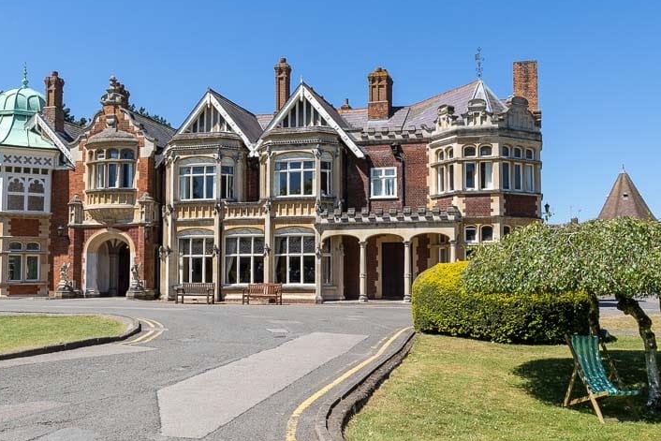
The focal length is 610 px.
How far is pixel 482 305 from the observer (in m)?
15.3

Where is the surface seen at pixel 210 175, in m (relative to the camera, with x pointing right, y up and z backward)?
(-6.72, 2.52, -34.99)

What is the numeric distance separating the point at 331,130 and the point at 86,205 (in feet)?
49.7

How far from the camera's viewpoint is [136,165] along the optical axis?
36.7m

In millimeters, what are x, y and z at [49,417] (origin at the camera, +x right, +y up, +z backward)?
(-3371, -2370, -7534)

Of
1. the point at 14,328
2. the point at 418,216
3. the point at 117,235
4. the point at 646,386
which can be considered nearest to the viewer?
the point at 646,386

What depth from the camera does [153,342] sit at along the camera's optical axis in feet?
47.6

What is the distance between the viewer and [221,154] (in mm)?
34656

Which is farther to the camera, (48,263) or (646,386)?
(48,263)

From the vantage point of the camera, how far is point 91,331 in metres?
15.7

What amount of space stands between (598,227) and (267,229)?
25758 mm

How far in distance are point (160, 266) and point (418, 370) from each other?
27.3m

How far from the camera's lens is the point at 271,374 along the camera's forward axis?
10411mm

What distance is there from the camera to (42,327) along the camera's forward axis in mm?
16749

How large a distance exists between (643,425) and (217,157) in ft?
96.7

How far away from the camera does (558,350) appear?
13.9 m

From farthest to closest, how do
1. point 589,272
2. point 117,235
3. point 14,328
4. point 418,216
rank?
point 117,235
point 418,216
point 14,328
point 589,272

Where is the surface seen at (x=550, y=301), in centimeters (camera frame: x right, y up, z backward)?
(552, -203, -1477)

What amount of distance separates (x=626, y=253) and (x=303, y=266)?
25.6 metres

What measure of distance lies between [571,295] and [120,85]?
31.8 m

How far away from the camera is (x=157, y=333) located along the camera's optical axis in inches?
639

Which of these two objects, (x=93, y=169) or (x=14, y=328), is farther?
(x=93, y=169)
